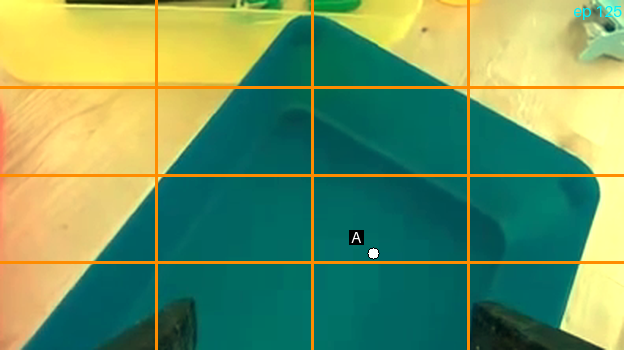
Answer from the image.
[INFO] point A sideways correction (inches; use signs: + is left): -1.6
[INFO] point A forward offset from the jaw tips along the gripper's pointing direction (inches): 6.9
